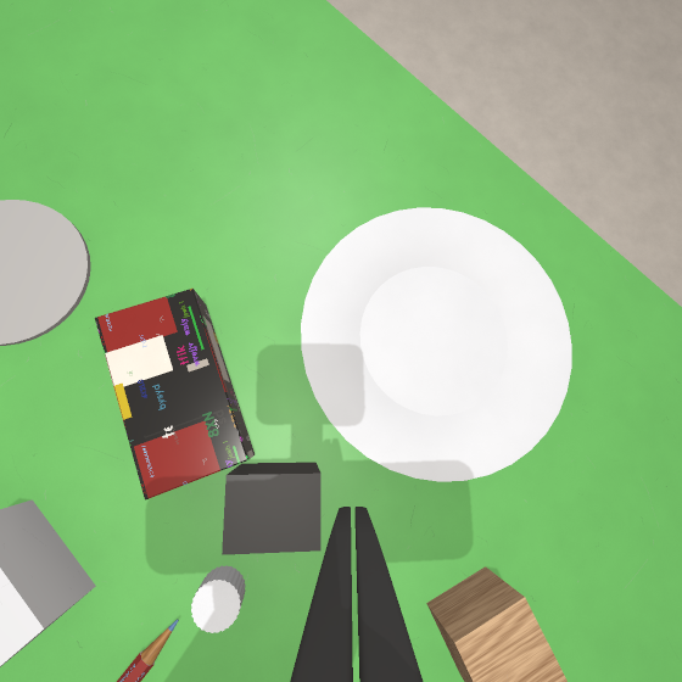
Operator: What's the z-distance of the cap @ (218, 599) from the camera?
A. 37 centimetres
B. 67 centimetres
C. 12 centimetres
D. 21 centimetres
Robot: D
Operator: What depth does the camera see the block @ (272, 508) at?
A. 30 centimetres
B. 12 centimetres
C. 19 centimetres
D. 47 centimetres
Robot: C
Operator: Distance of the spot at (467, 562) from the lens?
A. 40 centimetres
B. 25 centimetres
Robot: B
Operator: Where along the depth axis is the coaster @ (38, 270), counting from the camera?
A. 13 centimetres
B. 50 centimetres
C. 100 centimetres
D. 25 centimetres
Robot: D
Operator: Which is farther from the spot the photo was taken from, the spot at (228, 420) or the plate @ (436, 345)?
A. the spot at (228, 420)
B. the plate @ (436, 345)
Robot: B
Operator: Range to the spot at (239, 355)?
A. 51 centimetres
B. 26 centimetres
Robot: B
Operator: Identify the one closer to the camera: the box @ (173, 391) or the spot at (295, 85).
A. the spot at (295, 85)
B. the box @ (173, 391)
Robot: B
